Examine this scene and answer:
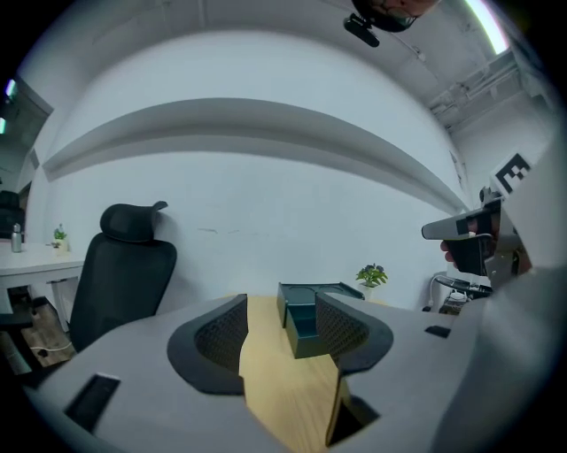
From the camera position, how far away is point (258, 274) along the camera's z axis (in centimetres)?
50.2

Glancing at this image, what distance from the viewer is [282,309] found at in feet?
1.12

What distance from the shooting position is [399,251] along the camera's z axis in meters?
0.67

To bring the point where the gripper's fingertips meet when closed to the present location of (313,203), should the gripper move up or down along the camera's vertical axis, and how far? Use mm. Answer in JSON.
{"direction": "up", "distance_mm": 158}

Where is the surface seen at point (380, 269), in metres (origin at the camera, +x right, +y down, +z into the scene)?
(0.381, 0.166, 0.453)

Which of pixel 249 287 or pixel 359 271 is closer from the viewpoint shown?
pixel 249 287

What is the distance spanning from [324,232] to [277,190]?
27.0 centimetres

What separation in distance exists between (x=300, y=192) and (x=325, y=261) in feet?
1.05

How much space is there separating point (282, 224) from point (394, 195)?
2.464ft

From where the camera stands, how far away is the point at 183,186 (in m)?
0.47

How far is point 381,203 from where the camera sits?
66.3 centimetres

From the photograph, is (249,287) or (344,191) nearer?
(249,287)

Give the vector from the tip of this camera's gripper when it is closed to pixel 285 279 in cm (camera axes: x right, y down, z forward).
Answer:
(-0.3, 15.5, 41.1)

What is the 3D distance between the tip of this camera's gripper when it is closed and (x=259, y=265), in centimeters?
42.1

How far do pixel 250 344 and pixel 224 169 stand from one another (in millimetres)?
610

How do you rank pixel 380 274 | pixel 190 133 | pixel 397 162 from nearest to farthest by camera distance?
pixel 380 274
pixel 190 133
pixel 397 162

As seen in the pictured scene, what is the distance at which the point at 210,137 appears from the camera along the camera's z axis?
50.6cm

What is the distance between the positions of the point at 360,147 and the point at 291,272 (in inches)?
28.98

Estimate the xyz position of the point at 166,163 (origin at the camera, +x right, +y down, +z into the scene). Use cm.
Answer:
(-54.2, -29.7, 45.8)

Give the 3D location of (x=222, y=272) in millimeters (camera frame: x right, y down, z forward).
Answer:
(-239, 176, 478)

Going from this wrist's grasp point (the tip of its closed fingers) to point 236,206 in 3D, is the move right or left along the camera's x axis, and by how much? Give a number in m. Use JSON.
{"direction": "left", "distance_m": 0.196}

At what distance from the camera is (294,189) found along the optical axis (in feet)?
1.84

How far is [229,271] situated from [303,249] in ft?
1.02

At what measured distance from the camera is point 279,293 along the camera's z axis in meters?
0.40

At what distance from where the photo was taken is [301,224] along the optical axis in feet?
1.82

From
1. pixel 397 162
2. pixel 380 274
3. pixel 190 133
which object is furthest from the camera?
pixel 397 162

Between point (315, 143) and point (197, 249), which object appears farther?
point (315, 143)
